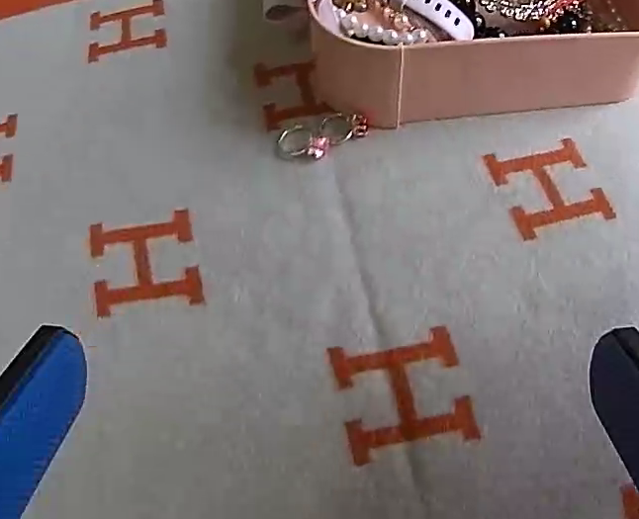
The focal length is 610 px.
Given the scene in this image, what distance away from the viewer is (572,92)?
0.255 metres

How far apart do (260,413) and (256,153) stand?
11.4cm

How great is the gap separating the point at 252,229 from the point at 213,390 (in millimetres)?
68

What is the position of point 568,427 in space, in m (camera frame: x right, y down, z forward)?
(0.088, 0.063, 0.201)

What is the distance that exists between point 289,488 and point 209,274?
89 mm

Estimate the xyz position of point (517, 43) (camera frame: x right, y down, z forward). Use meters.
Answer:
(0.080, -0.085, 0.224)

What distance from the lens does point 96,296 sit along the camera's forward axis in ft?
0.777

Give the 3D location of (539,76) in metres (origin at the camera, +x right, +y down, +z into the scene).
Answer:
(0.096, -0.078, 0.244)

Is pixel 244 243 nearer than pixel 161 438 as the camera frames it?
No

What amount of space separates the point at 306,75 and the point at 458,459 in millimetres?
187

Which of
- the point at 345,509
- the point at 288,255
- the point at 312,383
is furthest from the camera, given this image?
the point at 288,255

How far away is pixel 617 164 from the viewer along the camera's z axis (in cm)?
24.9

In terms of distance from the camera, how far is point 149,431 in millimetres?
211

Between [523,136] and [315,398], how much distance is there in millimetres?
146

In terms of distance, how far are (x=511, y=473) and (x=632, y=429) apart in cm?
11.2

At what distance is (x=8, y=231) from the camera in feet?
0.832

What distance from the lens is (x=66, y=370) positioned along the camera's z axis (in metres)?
0.106

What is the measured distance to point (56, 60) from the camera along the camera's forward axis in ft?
0.989

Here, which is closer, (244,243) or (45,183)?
(244,243)

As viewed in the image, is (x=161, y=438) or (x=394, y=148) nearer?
(x=161, y=438)

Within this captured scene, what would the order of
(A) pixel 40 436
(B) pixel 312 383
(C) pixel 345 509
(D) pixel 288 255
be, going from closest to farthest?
(A) pixel 40 436
(C) pixel 345 509
(B) pixel 312 383
(D) pixel 288 255

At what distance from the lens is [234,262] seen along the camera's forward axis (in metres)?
0.240

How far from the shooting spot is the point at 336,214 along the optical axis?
24.8 centimetres
